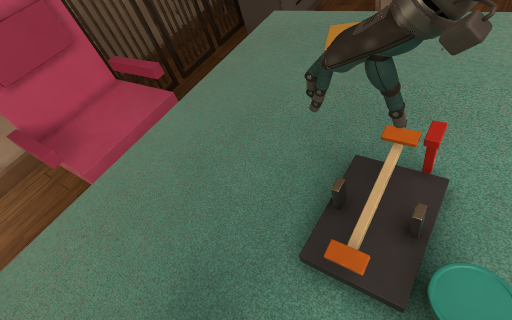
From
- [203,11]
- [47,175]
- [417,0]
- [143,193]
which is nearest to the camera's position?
[417,0]

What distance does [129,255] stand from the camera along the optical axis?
2.223 feet

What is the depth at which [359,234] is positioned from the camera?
471mm

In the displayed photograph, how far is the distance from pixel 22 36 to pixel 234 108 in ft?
3.438

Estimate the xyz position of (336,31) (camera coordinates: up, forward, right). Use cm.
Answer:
(44.7, 106.5, 28.0)

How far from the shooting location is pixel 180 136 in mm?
915

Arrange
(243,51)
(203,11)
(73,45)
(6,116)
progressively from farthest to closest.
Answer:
(203,11) > (73,45) > (6,116) > (243,51)

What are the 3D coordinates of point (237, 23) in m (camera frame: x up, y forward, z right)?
(1.333, 2.993, -0.181)

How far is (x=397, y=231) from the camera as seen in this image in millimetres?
530

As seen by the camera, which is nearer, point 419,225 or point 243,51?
point 419,225

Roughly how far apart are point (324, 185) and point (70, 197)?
6.459 feet

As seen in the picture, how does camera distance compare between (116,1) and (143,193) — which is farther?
(116,1)

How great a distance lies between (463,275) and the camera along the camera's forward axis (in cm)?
42.8

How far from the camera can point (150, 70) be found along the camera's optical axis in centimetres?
143.3

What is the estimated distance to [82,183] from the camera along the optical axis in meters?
2.111

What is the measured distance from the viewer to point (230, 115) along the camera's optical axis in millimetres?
918

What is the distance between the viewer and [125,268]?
0.658m

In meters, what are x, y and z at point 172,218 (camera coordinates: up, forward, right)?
(-0.136, 0.715, -0.195)

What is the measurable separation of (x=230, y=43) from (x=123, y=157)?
90.39 inches

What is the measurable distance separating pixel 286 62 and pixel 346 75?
225mm

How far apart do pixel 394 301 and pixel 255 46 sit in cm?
97.4

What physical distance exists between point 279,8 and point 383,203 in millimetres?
2311

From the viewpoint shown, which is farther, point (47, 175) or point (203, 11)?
point (203, 11)
